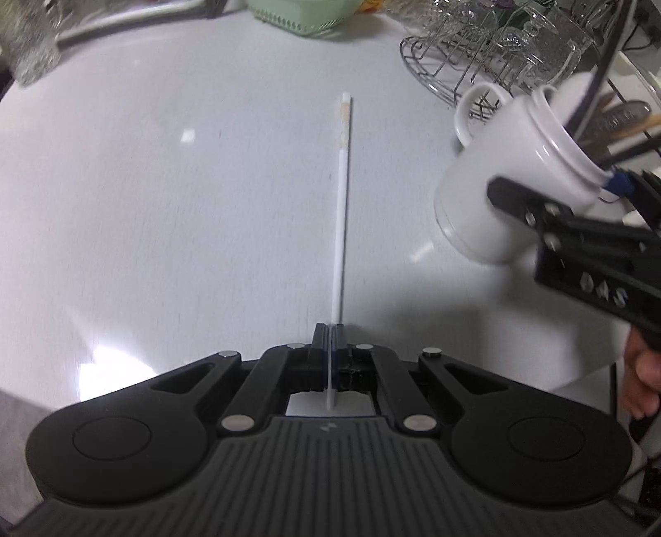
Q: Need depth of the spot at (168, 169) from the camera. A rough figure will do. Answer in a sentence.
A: The camera is 19 cm from the spot at (168, 169).
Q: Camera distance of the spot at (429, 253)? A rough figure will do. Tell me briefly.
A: Approximately 20 cm.
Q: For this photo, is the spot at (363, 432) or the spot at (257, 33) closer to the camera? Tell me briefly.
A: The spot at (363, 432).
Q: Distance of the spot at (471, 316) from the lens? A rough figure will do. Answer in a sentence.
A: Its depth is about 19 cm.
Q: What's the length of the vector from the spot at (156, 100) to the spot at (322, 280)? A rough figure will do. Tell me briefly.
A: Straight line: 20 cm.
